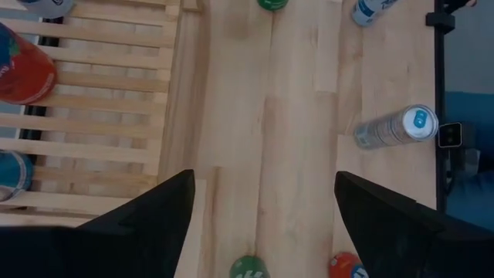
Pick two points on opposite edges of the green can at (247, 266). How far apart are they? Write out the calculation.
Real size ~ 5.5 cm
Edge pixels: (231, 266), (265, 266)
Size in the image = 265 - 231 = 34 px
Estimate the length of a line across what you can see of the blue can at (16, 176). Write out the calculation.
Real size ~ 4.2 cm
Edge pixels: (16, 152), (16, 194)
Size in the image = 194 - 152 = 42 px
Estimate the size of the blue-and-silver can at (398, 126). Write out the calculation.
Real size ~ 13.7 cm
Edge pixels: (353, 133), (438, 120)
Size in the image = sqrt((438 - 353)**2 + (133 - 120)**2) = 86 px
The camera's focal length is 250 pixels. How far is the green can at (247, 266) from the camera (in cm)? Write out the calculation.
Distance = focal length * real size / size in the image = 250 * 5.5 / 34 = 40.4 cm
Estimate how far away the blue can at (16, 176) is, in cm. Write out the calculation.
Distance = focal length * real size / size in the image = 250 * 4.2 / 42 = 25.0 cm
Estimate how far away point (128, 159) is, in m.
0.269
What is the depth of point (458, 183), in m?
0.458
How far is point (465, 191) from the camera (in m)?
0.460
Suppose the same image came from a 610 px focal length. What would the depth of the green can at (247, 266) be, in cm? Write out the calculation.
Distance = focal length * real size / size in the image = 610 * 5.5 / 34 = 98.7 cm
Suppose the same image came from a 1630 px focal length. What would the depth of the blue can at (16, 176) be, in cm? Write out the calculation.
Distance = focal length * real size / size in the image = 1630 * 4.2 / 42 = 163.0 cm
